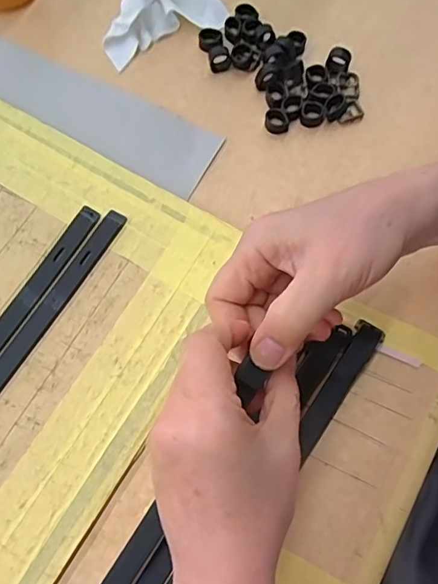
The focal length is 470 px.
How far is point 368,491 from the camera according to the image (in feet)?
0.95

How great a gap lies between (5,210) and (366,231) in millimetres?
278

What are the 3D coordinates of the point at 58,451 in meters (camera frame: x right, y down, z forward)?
(-0.108, 0.107, 0.303)

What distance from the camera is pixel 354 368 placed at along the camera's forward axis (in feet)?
1.04

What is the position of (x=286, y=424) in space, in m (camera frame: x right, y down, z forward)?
(0.034, 0.067, 0.232)

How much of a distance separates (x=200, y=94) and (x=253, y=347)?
0.27 m

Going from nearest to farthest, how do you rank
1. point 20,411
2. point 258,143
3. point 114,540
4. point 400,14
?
point 114,540 → point 20,411 → point 258,143 → point 400,14

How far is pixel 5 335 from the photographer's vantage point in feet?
1.11

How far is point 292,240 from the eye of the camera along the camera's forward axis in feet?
0.83

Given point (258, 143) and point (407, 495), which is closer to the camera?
point (407, 495)

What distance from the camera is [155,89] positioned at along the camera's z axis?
43.7cm

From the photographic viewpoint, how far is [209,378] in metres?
0.21

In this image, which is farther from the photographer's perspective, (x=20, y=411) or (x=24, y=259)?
(x=24, y=259)

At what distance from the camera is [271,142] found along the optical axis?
411 mm

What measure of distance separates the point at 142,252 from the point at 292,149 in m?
0.15

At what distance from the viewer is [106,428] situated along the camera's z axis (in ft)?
1.01

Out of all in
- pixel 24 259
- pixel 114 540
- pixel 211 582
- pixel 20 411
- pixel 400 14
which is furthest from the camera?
pixel 400 14

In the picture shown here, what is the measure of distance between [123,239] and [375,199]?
18.9 centimetres

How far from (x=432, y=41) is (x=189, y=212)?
272 millimetres

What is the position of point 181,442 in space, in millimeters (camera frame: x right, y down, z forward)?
(-16, 67, 200)

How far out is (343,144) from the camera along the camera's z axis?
1.328 ft

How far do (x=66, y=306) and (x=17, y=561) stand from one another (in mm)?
174

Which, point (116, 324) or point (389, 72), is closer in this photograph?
point (116, 324)
